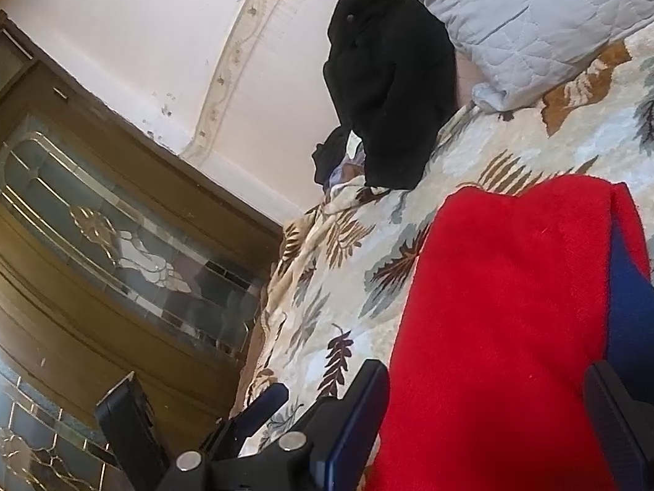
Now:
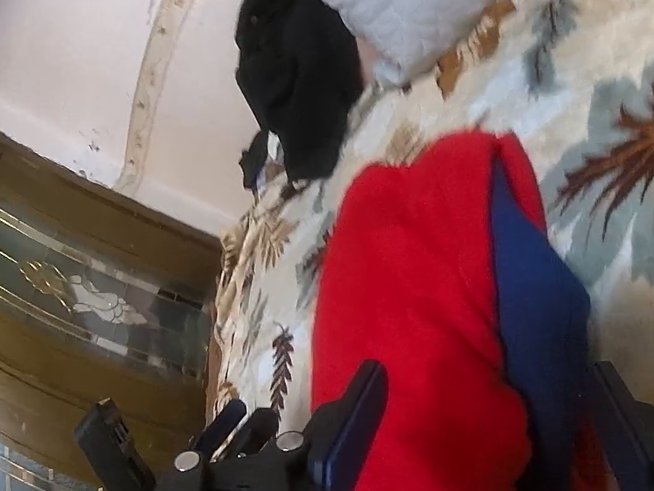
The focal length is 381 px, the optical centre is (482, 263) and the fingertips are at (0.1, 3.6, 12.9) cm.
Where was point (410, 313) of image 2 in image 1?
[509, 346]
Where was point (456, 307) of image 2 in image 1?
[563, 349]
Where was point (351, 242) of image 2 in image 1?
[443, 262]
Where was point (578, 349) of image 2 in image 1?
out of view
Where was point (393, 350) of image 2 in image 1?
[483, 378]
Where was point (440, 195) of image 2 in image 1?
[555, 235]
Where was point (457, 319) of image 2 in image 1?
[563, 362]
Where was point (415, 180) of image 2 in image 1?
[526, 214]
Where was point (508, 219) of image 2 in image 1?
[623, 273]
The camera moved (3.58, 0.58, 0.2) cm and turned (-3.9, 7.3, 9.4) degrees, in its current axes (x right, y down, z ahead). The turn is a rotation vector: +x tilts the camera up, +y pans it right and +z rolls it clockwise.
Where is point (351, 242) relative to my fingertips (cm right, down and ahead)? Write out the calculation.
In image 1: (443, 262)
Lens distortion: too large to triangulate
Depth ≈ 24.3 cm
Right of the camera ≈ -8.8 cm
Down from the camera ≈ -1.4 cm
Offset = (right, down, depth) − fingertips = (-8.8, -1.4, 24.3) − (0.1, 3.6, 12.9) = (-8.9, -5.0, 11.4) cm
Between the fingers? no
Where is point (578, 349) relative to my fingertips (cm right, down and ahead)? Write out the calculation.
In image 1: out of view, so can't triangulate
Depth ≈ 15.3 cm
Right of the camera ≈ 4.0 cm
Down from the camera ≈ 3.6 cm
Offset = (right, down, depth) − fingertips = (4.0, 3.6, 15.3) − (0.1, 3.6, 12.9) = (3.9, 0.0, 2.4) cm
Between the fingers? no
